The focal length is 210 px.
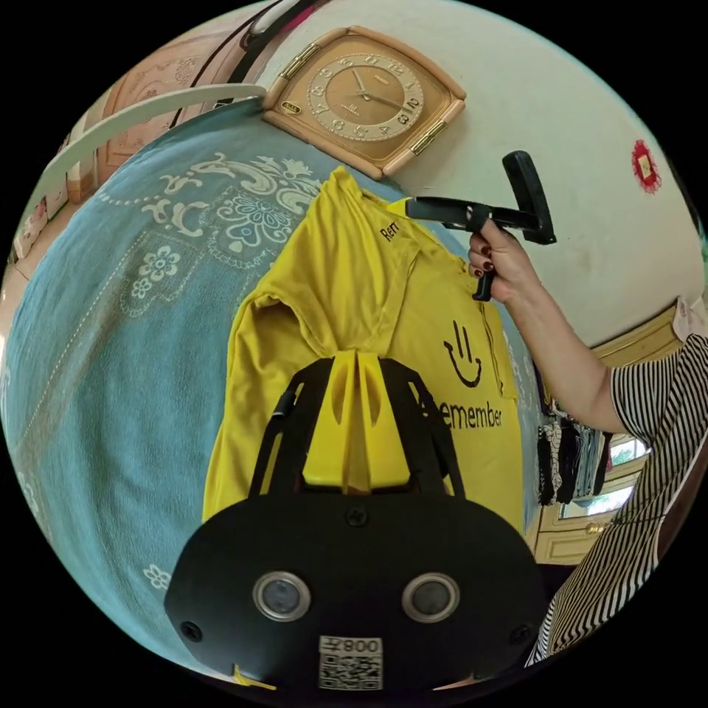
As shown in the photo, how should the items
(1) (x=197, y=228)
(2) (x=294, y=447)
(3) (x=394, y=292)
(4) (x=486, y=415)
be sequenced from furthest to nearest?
(4) (x=486, y=415), (3) (x=394, y=292), (1) (x=197, y=228), (2) (x=294, y=447)

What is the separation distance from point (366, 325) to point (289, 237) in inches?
5.87

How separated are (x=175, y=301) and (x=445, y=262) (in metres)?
0.55

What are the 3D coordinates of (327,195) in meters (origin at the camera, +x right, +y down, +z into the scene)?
(-0.049, -0.276, 0.283)

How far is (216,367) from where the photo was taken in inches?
5.70

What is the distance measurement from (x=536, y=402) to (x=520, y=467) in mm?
581

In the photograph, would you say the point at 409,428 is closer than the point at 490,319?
Yes

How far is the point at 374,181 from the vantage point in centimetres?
43.6

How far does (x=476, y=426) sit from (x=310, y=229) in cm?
42.2

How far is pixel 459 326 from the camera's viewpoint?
0.41 m

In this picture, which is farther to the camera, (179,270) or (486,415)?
(486,415)

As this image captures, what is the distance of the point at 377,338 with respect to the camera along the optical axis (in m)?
0.25

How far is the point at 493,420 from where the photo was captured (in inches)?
15.57

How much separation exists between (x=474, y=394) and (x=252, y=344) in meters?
0.39

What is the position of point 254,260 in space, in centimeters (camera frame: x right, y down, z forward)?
(-10.9, -10.5, 19.1)

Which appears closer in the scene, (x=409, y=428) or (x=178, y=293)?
(x=409, y=428)

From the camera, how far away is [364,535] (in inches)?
1.67

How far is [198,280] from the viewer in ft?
0.49

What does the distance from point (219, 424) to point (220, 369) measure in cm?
4.3

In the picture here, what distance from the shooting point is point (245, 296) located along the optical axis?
0.18 meters

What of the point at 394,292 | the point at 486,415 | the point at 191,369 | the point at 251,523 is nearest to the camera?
the point at 251,523

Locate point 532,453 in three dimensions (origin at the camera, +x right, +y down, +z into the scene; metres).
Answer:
(0.705, 0.373, 0.596)

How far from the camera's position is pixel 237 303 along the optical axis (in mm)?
169
